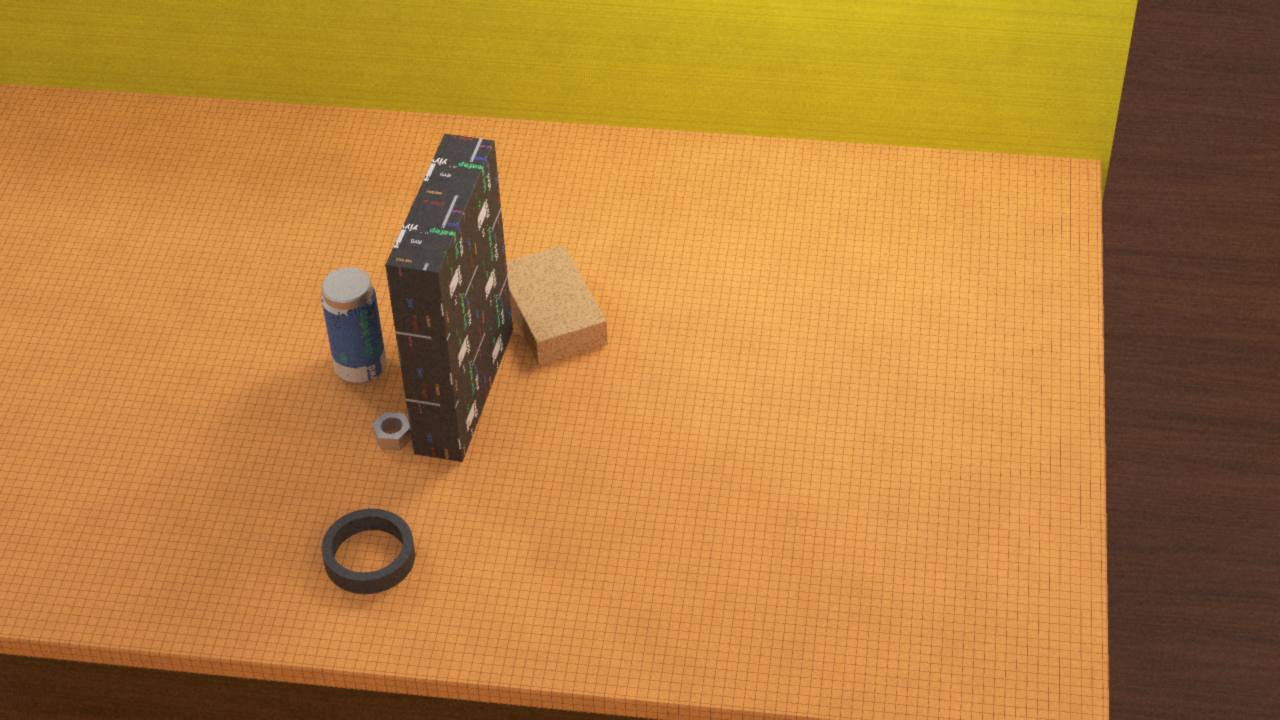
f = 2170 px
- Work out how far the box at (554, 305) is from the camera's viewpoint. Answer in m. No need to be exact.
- ~2.5 m.
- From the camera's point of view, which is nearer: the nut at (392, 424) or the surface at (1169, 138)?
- The nut at (392, 424).
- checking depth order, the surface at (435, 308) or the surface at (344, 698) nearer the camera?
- The surface at (435, 308).
